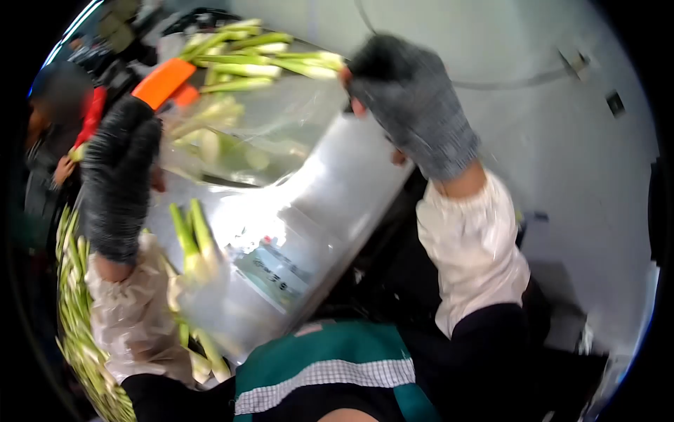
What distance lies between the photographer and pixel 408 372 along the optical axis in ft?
0.590

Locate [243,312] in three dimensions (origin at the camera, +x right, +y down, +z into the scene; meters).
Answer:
(-0.214, 0.228, 0.424)

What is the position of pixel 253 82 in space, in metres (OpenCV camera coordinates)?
(-0.261, -0.407, 0.548)

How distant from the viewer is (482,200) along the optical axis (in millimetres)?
146

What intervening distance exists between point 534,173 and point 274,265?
77.6 centimetres

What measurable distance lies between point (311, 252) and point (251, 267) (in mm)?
149

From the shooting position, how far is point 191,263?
42.3 cm

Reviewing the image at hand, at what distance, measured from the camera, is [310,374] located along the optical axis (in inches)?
6.78

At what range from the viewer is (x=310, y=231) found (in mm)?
506

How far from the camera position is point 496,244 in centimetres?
16.1

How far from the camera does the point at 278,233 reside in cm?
50.6

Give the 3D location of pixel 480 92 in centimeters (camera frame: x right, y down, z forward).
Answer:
(42.1, -35.3, 45.5)

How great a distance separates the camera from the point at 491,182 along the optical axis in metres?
0.146

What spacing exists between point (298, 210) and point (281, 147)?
0.300 meters

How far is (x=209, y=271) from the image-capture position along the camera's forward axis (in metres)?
0.432
